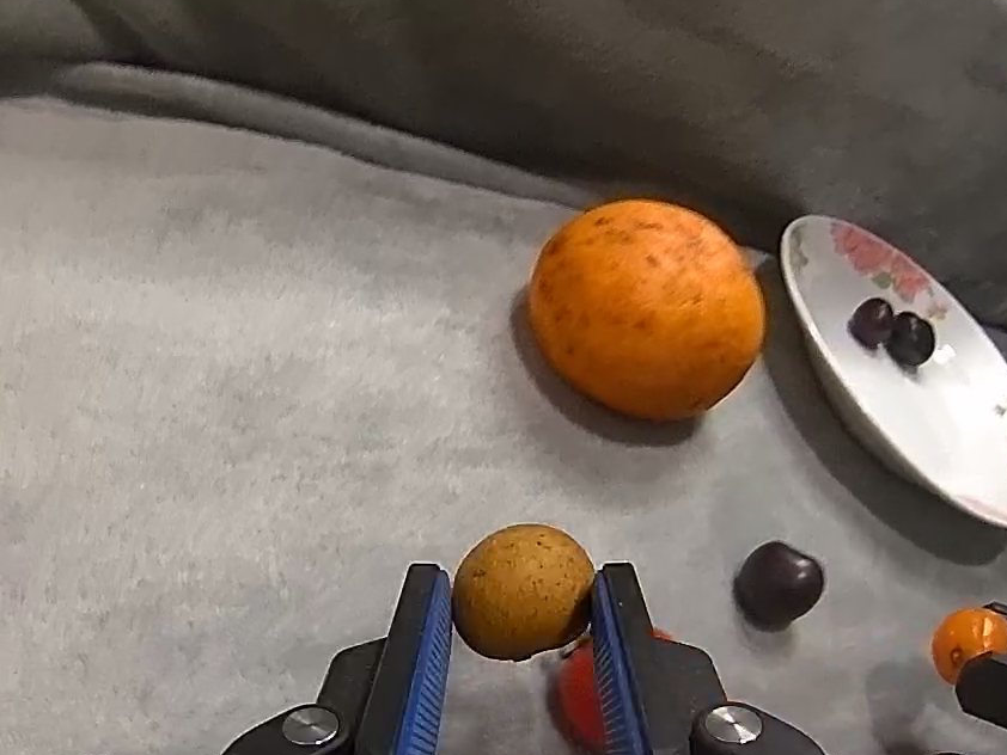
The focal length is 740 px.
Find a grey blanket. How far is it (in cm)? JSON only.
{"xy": [54, 404], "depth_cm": 15.0}
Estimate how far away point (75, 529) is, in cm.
13.5
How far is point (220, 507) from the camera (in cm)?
15.6
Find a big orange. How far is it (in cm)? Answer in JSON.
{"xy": [645, 301], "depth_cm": 19.5}
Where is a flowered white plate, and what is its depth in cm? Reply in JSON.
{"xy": [951, 425], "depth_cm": 32.2}
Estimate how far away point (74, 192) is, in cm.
19.0
